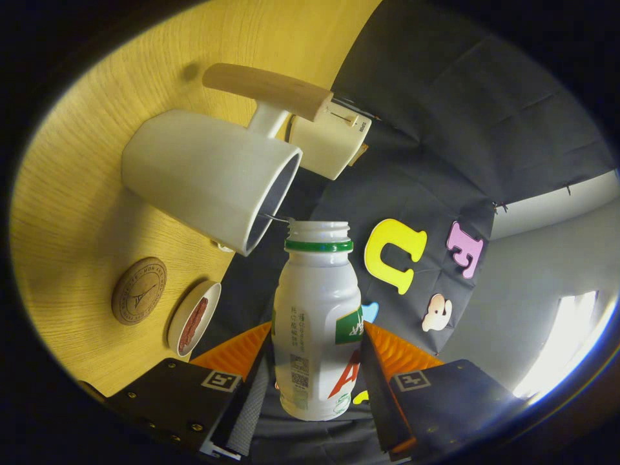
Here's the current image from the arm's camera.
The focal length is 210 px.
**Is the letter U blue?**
No, it's yellow.

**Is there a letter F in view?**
Yes, there is a letter F on the dark cloth.

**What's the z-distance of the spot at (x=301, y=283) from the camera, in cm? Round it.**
11 centimeters

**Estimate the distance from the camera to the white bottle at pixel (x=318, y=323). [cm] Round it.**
10 centimeters

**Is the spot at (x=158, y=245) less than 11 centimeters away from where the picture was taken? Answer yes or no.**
no

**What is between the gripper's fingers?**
It is a white plastic bottle with a green ring around its neck.

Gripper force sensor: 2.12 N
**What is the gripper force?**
2.12 N

